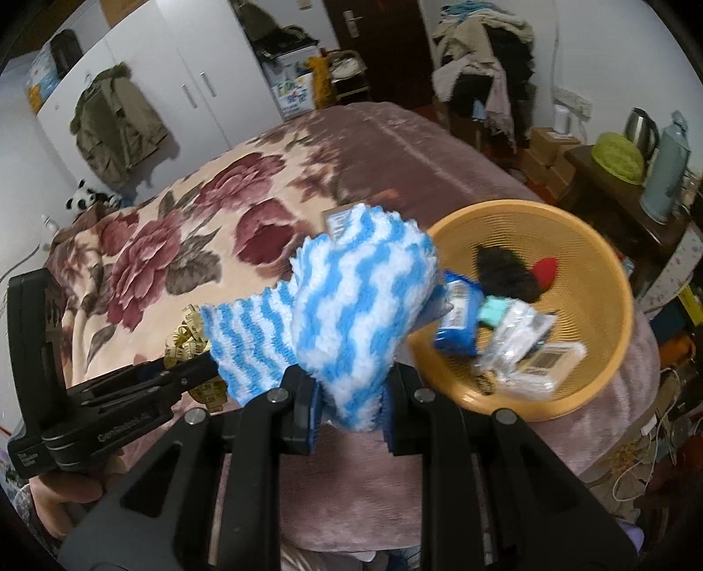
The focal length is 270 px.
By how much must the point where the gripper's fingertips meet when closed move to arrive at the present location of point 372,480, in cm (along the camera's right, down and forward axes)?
(2.7, 19.2, 11.7)

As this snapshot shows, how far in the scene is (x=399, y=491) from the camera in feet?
0.75

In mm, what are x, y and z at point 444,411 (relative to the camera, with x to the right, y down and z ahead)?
(29, 38, 69)

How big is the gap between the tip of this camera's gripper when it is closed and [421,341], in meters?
0.14

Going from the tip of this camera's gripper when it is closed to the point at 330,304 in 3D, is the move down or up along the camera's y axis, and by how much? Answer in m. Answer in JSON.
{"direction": "up", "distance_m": 0.028}

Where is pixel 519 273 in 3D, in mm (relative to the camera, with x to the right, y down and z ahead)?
(220, -8, 297)

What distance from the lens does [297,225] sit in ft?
1.86

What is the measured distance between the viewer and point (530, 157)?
3.687ft

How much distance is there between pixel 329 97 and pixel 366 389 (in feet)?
5.96

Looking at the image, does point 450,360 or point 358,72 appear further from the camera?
point 358,72

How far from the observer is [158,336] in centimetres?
52.9

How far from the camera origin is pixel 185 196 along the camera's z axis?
0.97 metres

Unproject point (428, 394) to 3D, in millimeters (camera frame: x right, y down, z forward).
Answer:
(26, 36, 78)

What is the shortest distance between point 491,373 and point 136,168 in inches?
81.33

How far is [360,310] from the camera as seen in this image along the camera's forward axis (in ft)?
0.30

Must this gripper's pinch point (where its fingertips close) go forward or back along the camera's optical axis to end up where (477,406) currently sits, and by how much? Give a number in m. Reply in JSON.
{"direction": "forward", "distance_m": 0.055}

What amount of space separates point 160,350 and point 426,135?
876 millimetres

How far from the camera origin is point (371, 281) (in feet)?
0.31

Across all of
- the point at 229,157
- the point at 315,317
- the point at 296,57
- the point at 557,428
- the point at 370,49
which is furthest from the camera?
the point at 370,49

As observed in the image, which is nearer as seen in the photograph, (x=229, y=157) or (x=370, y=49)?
(x=229, y=157)

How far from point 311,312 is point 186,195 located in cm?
117.2

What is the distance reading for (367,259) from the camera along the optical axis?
101mm

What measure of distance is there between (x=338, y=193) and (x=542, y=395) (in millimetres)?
547

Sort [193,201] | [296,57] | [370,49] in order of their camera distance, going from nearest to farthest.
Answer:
[193,201] < [296,57] < [370,49]

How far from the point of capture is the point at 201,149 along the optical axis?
4.660ft

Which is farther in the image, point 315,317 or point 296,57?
point 296,57

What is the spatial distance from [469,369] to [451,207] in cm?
29.7
